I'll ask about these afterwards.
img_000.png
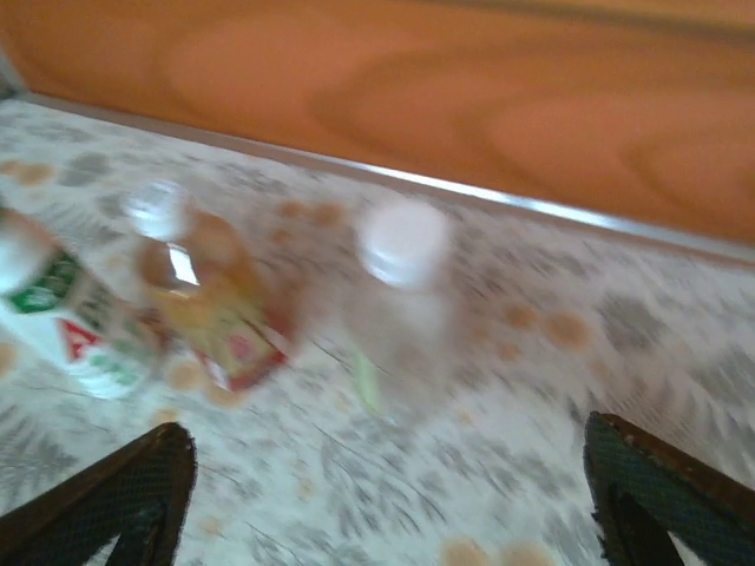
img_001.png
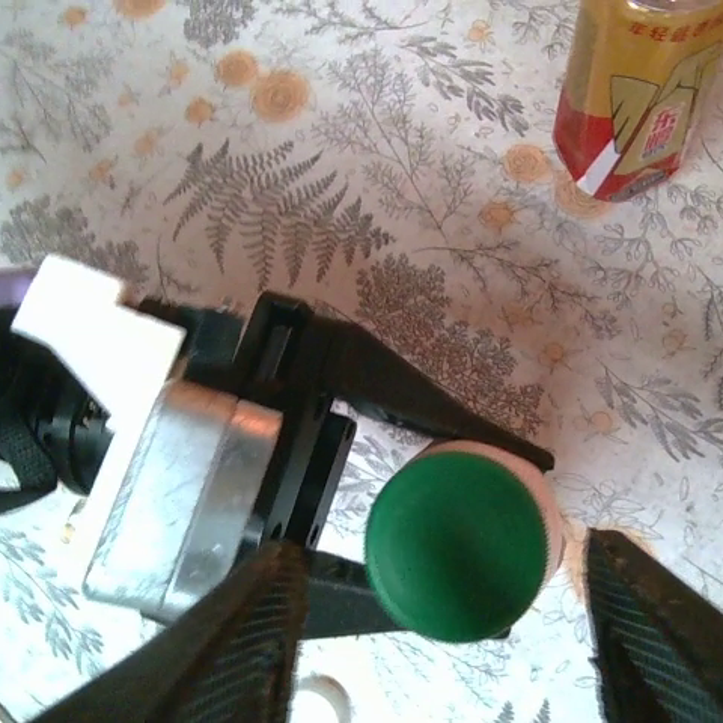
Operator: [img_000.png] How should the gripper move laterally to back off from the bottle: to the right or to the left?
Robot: Right.
